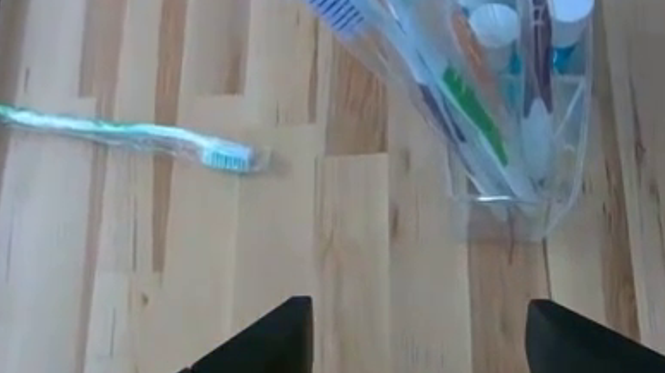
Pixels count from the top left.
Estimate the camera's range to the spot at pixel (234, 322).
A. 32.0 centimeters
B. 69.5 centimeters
A.
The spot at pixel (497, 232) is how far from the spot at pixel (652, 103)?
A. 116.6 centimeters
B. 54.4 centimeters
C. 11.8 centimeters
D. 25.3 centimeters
C.
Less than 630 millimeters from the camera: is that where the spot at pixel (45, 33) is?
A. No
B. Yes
B.
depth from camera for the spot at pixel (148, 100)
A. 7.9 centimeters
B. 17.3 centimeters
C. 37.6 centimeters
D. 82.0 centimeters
C.
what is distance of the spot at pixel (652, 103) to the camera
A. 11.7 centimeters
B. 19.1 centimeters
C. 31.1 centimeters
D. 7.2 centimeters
C.
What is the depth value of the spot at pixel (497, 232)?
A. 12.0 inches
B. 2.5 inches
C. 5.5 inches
A.
